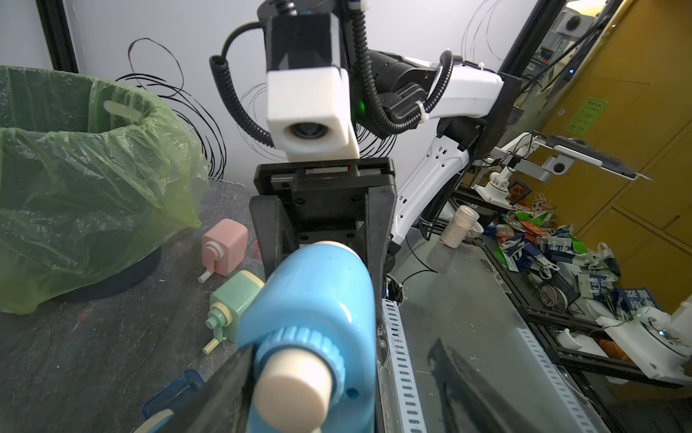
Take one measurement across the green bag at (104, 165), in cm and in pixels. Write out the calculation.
Real size ≈ 26.7 cm
Endpoints: (104, 80), (104, 279)
Apparent size = 279 − 80 = 199 px
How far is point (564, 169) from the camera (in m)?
0.645
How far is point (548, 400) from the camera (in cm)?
47.5
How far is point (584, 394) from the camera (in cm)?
52.1
